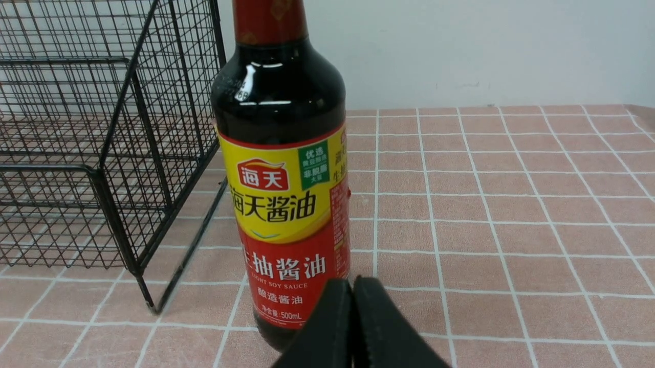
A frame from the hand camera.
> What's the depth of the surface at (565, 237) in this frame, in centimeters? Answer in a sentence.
The surface at (565, 237) lies at roughly 41.4 cm from the camera.
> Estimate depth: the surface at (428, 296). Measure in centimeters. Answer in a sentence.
Measured from the camera, the surface at (428, 296) is 36.7 cm away.
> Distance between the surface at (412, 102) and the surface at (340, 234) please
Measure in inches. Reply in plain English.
Straight-line distance, the surface at (412, 102) to the surface at (340, 234): 15.9 in.
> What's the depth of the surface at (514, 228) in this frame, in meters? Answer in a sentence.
The surface at (514, 228) lies at roughly 0.428 m from the camera.
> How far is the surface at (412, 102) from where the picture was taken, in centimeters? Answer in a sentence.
Measured from the camera, the surface at (412, 102) is 63.7 cm away.
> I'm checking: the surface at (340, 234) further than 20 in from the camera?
No.
